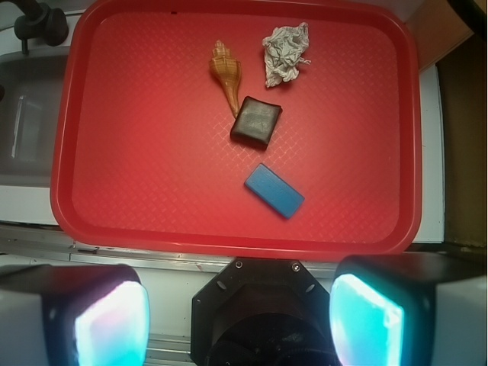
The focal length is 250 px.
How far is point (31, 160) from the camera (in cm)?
29.2
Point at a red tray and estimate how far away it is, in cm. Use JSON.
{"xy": [153, 229], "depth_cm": 27.9}
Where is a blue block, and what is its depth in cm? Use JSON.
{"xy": [274, 191], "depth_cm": 26.7}
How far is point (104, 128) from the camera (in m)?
0.288
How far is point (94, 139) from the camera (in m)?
0.287
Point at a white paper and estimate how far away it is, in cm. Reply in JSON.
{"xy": [286, 53], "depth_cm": 26.4}
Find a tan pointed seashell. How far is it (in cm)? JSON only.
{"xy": [226, 72], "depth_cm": 26.8}
